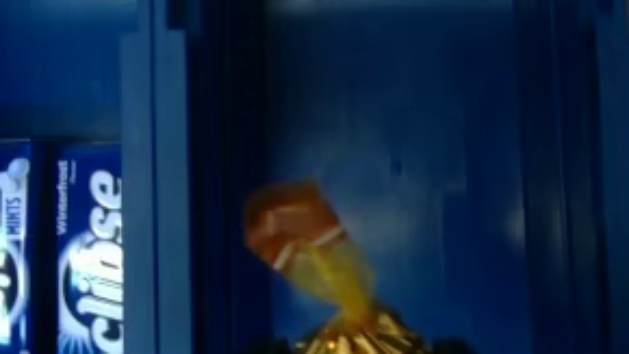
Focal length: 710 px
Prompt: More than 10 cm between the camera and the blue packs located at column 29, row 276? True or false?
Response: True.

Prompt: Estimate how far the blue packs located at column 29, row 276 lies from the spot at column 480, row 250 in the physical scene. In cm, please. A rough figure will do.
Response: 13 cm.

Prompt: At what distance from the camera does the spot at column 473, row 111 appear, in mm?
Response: 220 mm.

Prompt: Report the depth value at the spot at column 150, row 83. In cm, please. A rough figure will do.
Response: 15 cm.

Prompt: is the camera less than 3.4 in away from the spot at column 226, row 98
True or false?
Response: False.

